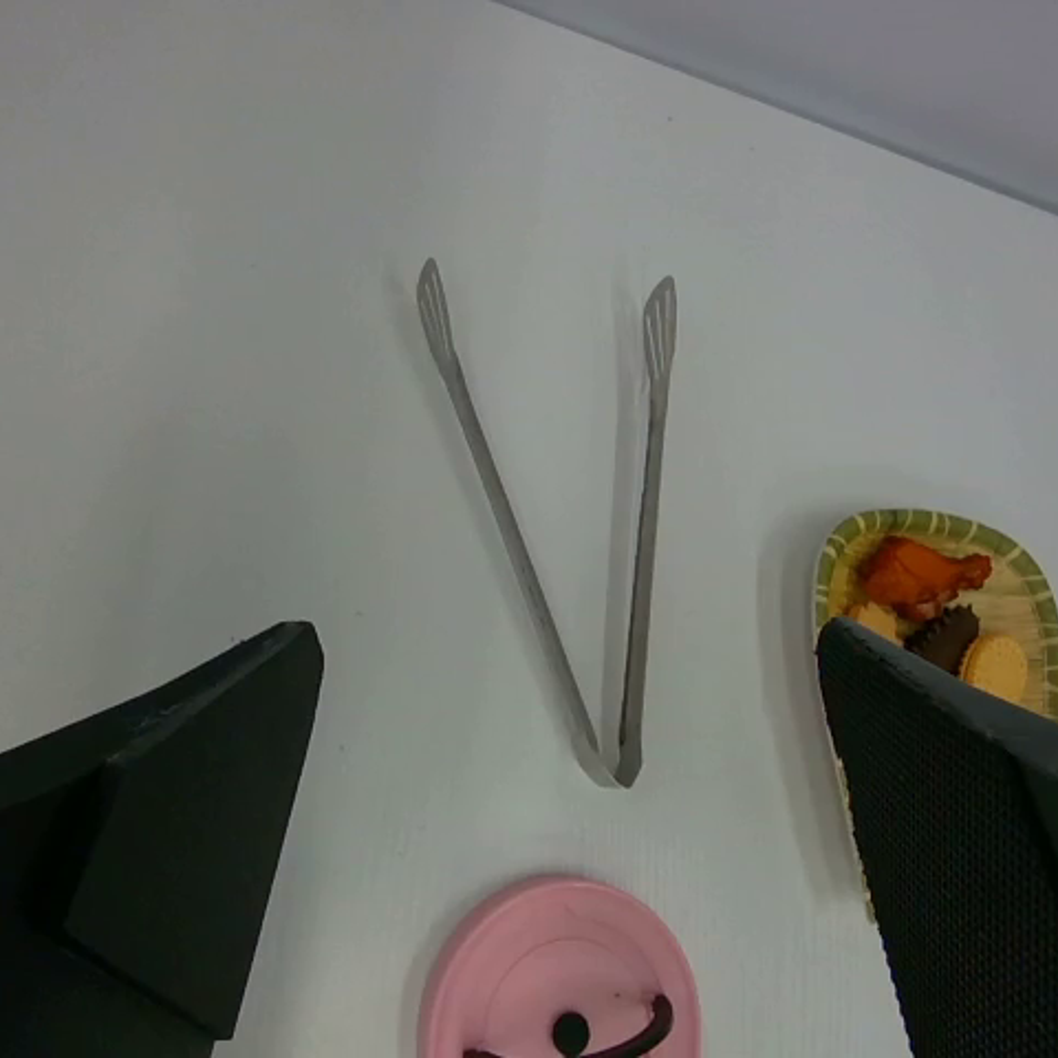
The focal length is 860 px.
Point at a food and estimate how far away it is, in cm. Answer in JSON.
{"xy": [909, 578], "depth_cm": 45.5}
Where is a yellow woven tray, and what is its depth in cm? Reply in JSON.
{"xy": [1017, 607], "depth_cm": 49.9}
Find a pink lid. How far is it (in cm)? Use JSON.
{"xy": [560, 964], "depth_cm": 36.4}
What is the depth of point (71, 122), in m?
0.424
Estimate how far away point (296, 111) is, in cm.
46.9
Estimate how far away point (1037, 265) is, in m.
0.650
